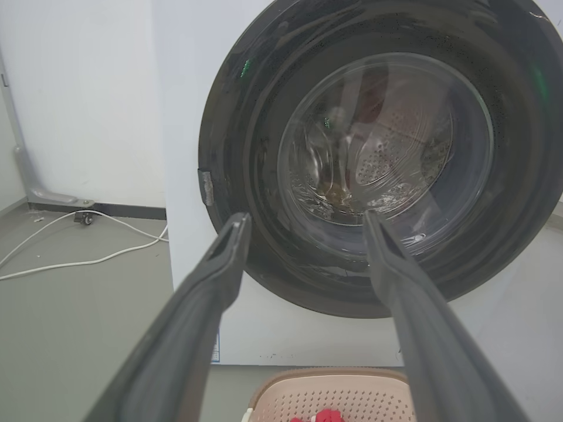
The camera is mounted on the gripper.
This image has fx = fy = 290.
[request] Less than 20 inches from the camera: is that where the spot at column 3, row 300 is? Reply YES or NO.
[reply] NO
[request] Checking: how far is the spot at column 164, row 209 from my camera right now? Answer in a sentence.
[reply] Seen from the camera, the spot at column 164, row 209 lies at a depth of 46.1 inches.
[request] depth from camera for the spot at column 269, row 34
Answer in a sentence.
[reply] Looking through the camera, the spot at column 269, row 34 is about 12.1 inches away.
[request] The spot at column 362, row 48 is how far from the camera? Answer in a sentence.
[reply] Relative to the camera, the spot at column 362, row 48 sits at a depth of 12.5 inches.
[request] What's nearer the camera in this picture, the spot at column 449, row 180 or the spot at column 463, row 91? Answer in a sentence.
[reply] Depth-wise, of the spot at column 449, row 180 and the spot at column 463, row 91, the nearer is the spot at column 463, row 91.
